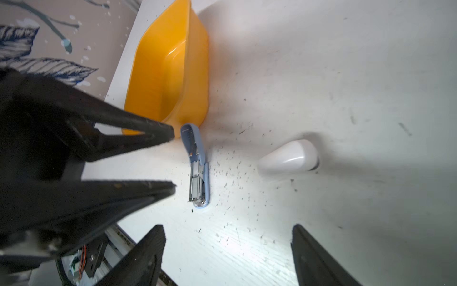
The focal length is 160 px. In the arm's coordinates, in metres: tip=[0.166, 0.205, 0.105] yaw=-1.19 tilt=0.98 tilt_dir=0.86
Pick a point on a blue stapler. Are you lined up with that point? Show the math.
Blue stapler: at (197, 170)
Where the gripper would land if lowered vertically: (277, 220)
Gap right in the picture ≈ -0.100 m
Gap up in the picture ≈ 0.057 m
Picture right, in the arm's axes = (cos(yaw), sin(yaw)) = (cos(-1.19), sin(-1.19)) = (0.372, -0.928)
Picture up, in the arm's axes = (-sin(yaw), cos(yaw)) = (0.928, 0.372)
Move = gap right * picture right + gap up * picture up = -0.100 * (0.372, -0.928) + 0.057 * (0.928, 0.372) = (0.016, 0.114) m
Goal = tip + move = (0.166, 0.205) + (0.016, 0.114) = (0.182, 0.319) m
Length of the move = sqrt(0.016^2 + 0.114^2) = 0.115 m
Lined up (within 0.02 m)? 0.115 >= 0.02, so no
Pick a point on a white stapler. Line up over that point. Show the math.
White stapler: at (289, 157)
Where the gripper would land if lowered vertically: (277, 220)
Gap right in the picture ≈ 0.029 m
Gap up in the picture ≈ 0.051 m
Picture right, in the arm's axes = (cos(yaw), sin(yaw)) = (cos(-1.19), sin(-1.19)) = (0.372, -0.928)
Picture up, in the arm's axes = (-sin(yaw), cos(yaw)) = (0.928, 0.372)
Move = gap right * picture right + gap up * picture up = 0.029 * (0.372, -0.928) + 0.051 * (0.928, 0.372) = (0.058, -0.008) m
Goal = tip + move = (0.166, 0.205) + (0.058, -0.008) = (0.224, 0.197) m
Length of the move = sqrt(0.058^2 + (-0.008)^2) = 0.059 m
Lined up already (within 0.02 m)? 0.059 >= 0.02, so no
